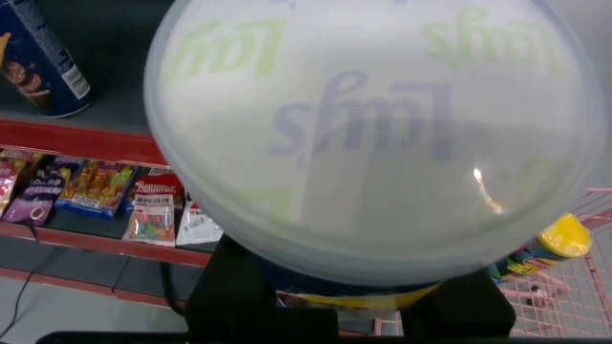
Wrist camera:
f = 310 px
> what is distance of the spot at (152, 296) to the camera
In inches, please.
42.1 in
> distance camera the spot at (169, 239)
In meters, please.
0.734 m
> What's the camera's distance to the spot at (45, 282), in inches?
44.2 in
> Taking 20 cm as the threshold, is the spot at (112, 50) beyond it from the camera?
yes
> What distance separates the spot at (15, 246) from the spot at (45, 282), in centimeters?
18.7 cm
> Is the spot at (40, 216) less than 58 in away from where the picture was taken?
yes
